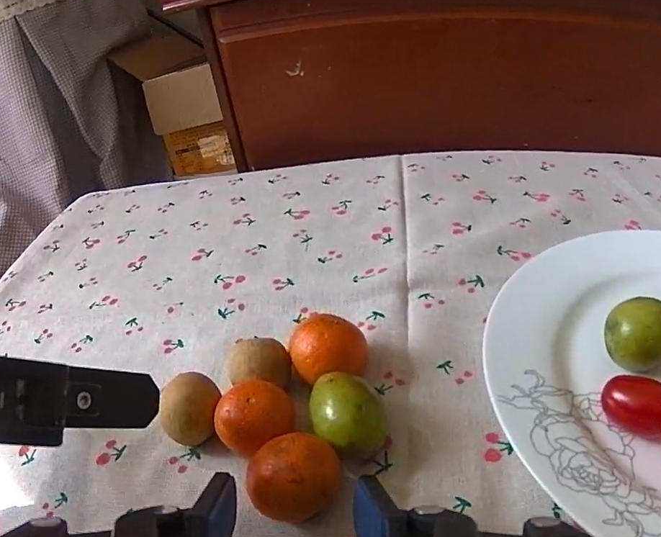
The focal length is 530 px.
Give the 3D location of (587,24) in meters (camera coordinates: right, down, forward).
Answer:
(0.188, -0.186, 0.334)

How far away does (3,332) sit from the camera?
28.9 centimetres

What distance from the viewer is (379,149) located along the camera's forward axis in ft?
1.393

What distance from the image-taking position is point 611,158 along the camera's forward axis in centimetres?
36.5

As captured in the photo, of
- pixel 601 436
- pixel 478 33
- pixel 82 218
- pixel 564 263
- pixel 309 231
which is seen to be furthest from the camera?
pixel 82 218

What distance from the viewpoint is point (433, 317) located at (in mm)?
241

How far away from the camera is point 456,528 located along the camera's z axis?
3.27 inches

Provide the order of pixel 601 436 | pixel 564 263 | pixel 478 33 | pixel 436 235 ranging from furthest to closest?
pixel 478 33
pixel 436 235
pixel 564 263
pixel 601 436

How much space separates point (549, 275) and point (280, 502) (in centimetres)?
16.3

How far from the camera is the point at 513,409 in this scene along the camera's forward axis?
0.570 ft

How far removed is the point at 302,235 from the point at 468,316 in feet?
0.400

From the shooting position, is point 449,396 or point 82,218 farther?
point 82,218

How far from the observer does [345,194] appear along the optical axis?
1.177 feet

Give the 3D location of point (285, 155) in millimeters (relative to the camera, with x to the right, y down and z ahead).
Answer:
(-37, -96, 447)

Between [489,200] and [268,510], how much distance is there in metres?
0.240

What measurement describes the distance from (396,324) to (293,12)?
0.267m

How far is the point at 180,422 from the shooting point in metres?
0.190

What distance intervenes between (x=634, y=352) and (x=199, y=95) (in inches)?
20.07

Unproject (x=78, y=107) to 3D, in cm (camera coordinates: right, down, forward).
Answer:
(-26.9, -18.7, 52.8)

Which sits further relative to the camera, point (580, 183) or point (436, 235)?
point (580, 183)

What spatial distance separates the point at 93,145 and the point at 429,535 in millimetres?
576

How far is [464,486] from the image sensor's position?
0.546ft

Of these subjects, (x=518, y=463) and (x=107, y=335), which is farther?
(x=107, y=335)
